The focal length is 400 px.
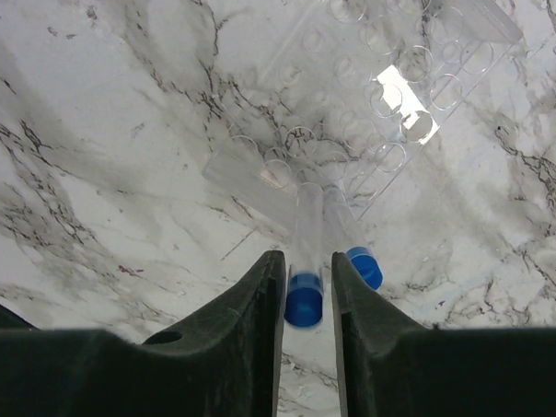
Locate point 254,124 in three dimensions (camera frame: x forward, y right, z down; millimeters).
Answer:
(209, -12, -43)

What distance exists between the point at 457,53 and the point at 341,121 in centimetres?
6.7

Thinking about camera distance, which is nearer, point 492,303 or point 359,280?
point 359,280

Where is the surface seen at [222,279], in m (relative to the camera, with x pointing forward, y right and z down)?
(0.251, -0.034, 0.044)

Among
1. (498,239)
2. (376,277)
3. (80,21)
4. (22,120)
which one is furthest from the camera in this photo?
(498,239)

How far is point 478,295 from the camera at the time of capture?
25.6cm

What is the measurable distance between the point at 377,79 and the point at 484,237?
12.1 cm

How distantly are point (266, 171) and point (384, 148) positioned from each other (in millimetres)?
66

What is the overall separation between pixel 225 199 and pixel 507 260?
0.599ft

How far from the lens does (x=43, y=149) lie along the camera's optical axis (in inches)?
8.56

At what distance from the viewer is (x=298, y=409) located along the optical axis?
0.302 meters

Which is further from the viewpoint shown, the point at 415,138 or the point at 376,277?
the point at 415,138

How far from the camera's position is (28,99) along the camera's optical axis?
0.207 m

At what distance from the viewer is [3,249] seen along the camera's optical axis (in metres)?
0.243

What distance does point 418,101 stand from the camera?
0.665ft

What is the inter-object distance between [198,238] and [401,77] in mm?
144

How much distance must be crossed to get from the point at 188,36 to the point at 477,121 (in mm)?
154

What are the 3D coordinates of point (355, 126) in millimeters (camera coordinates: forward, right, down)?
(209, 41, -43)

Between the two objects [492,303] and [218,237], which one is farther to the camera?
[492,303]

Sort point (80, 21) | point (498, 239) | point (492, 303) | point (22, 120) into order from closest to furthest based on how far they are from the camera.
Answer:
point (80, 21) → point (22, 120) → point (498, 239) → point (492, 303)

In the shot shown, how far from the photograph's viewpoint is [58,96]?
8.10 inches

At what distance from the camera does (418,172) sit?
0.720ft

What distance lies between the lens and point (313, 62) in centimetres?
19.6
